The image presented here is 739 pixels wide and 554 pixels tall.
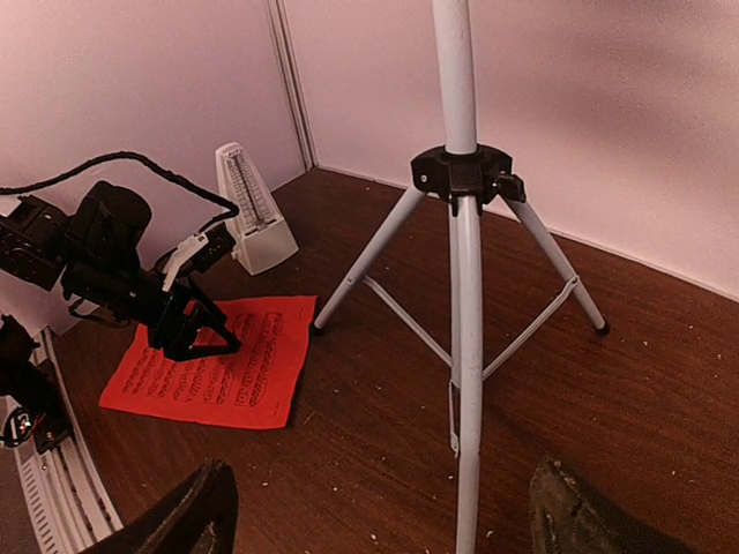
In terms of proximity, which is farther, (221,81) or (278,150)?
(278,150)

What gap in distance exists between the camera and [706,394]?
326 millimetres

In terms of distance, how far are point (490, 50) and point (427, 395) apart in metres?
0.500

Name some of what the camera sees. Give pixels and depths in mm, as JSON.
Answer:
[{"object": "tripod", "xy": [462, 300], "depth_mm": 216}, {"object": "white pyramid metronome", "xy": [249, 214], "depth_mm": 584}]

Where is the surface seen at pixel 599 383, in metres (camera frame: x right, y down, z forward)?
(0.249, 0.121, 0.374)

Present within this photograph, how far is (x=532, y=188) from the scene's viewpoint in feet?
1.978

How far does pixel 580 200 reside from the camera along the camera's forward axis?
55.4 centimetres

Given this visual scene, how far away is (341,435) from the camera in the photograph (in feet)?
1.249

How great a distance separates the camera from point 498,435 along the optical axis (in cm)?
35.4

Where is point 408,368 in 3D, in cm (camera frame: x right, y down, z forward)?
(3.8, 10.7, 43.7)

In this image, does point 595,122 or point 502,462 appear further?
point 595,122

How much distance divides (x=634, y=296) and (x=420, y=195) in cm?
39.8

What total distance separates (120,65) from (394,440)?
0.754 m

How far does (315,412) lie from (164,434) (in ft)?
0.631

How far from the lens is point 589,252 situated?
0.546m

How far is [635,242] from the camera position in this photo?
1.704 ft

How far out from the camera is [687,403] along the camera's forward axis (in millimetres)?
325

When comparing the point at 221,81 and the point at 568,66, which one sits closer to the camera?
the point at 568,66
